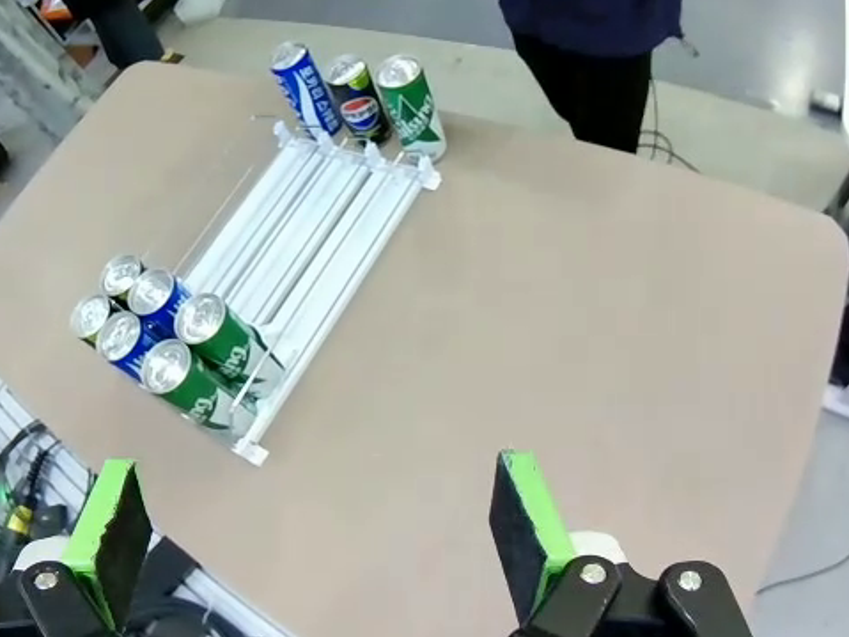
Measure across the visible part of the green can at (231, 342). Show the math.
Real size ~ 5.3 cm
Edge pixels: (210, 366), (248, 325)
Size in pixels = sqrt((248 - 210)**2 + (366 - 325)**2) = 56 px
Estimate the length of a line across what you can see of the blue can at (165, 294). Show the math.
Real size ~ 4.7 cm
Edge pixels: (146, 320), (176, 280)
Size in pixels = sqrt((176 - 146)**2 + (320 - 280)**2) = 50 px
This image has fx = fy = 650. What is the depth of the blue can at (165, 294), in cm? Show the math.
Depth = focal length * real size / size in pixels = 650 * 4.7 / 50 = 61.1 cm
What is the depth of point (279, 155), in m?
0.848
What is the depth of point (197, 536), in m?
0.606
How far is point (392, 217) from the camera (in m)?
0.725
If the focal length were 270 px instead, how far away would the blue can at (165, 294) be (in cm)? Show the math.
Depth = focal length * real size / size in pixels = 270 * 4.7 / 50 = 25.4 cm
